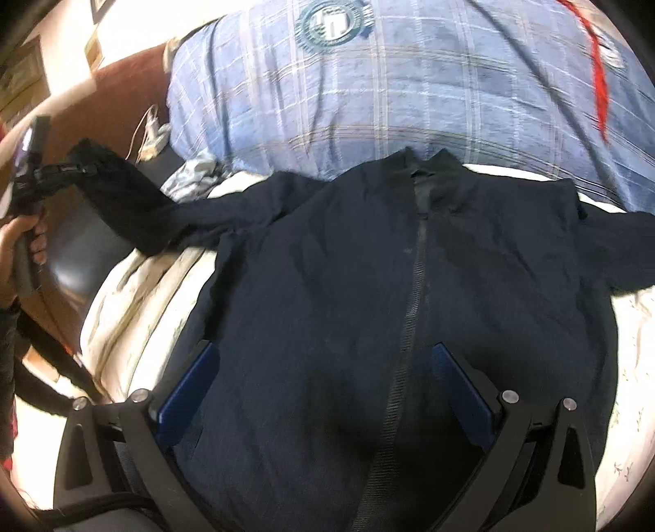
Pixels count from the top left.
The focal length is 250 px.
Question: Depth estimate for the blue plaid duvet seen at <369, 94>, please. Tell me briefly. Answer 'skip' if you can't see it.
Answer: Estimated at 34.8 centimeters.

Question: the spot at <423, 198> further from lens than the spot at <238, 162>
Answer: no

Question: Next: the spot at <334, 114> or the dark jacket seen at <369, 287>, which is closer to the camera? Answer in a sentence. Answer 'skip' if you can't see it.
Answer: The dark jacket seen at <369, 287> is the nearer one.

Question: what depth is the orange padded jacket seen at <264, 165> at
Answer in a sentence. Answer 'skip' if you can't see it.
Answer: skip

